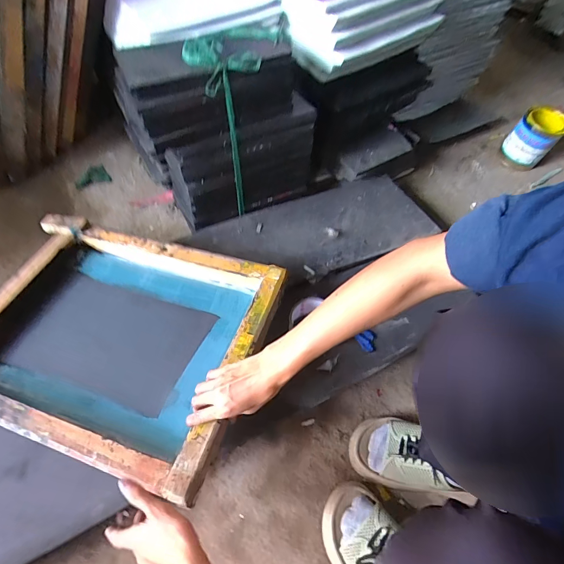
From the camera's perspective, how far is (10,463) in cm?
51.5

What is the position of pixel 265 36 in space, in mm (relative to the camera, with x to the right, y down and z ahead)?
(-32, -468, 682)

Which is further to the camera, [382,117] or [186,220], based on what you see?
[382,117]

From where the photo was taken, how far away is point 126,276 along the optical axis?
2.201 feet

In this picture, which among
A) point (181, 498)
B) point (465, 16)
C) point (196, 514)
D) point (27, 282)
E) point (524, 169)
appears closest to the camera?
point (181, 498)

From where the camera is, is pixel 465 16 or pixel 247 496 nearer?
pixel 247 496

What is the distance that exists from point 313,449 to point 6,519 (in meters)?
0.449

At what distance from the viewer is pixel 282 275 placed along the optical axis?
58.8 cm

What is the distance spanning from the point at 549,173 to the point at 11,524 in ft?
4.752

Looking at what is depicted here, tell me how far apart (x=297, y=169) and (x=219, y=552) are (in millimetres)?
720

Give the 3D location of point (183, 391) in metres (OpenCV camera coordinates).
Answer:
(-0.146, 0.163, 0.520)

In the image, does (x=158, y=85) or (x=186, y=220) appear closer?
(x=158, y=85)

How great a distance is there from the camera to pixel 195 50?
0.596m

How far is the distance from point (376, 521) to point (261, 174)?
66.0cm

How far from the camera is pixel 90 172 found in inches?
36.39

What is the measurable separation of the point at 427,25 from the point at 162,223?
76.4 centimetres

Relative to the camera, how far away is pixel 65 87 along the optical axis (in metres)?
0.846

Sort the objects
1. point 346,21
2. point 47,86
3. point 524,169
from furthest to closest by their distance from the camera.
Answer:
point 524,169 > point 47,86 > point 346,21

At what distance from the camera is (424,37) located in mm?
846

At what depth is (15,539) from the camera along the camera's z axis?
1.534 feet

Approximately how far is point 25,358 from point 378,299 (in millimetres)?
551

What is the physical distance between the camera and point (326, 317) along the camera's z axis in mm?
397

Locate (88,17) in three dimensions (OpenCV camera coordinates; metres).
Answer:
(-0.442, -0.605, 0.818)
